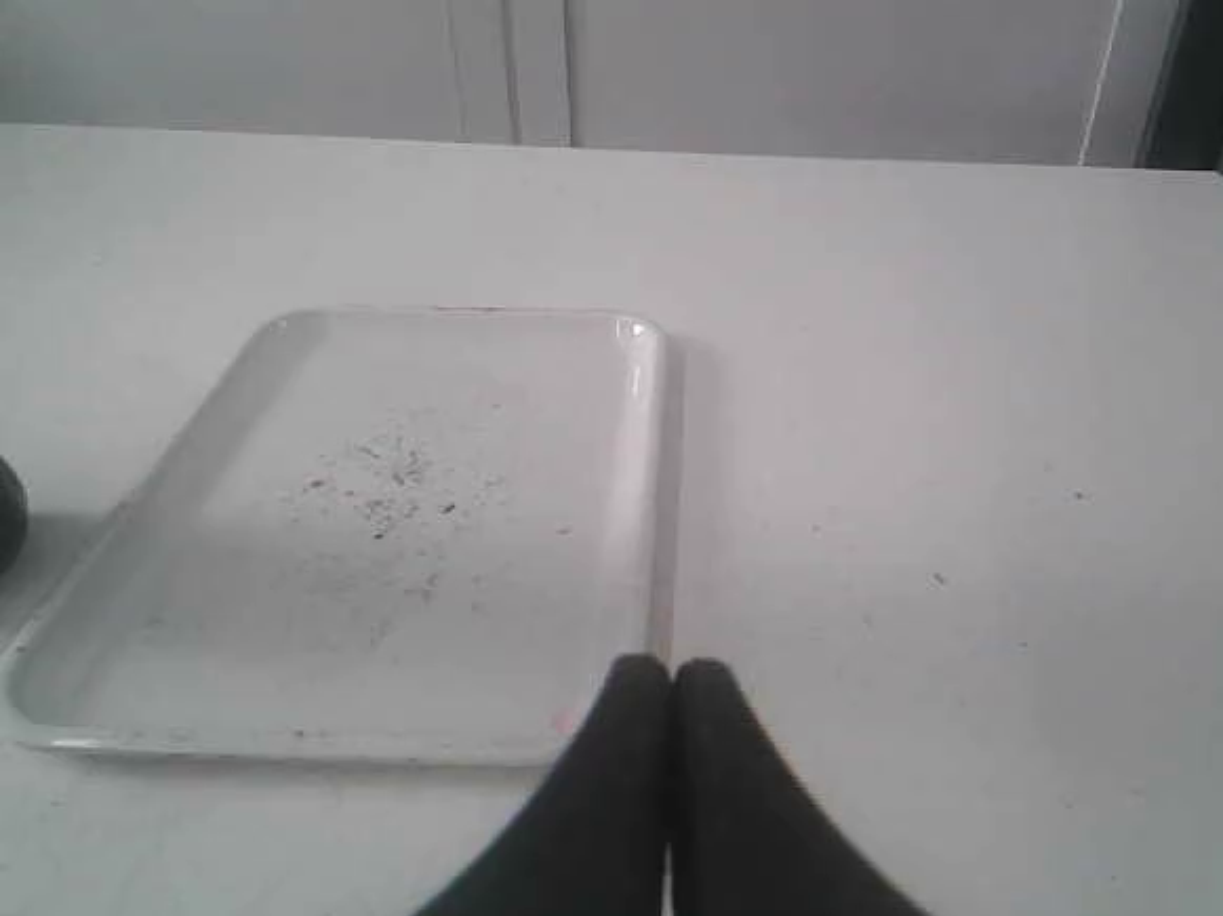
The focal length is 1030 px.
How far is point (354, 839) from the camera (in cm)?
28.5
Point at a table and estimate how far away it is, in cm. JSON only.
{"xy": [1011, 422], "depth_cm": 44.6}
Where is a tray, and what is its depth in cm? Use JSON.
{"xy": [643, 485], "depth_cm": 40.5}
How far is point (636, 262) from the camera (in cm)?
57.6
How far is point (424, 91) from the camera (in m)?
1.178
